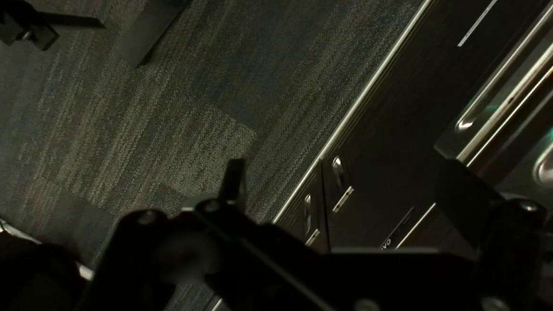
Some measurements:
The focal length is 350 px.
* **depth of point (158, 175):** 116.7 centimetres
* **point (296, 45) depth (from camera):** 101.9 centimetres
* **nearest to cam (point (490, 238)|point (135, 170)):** point (490, 238)
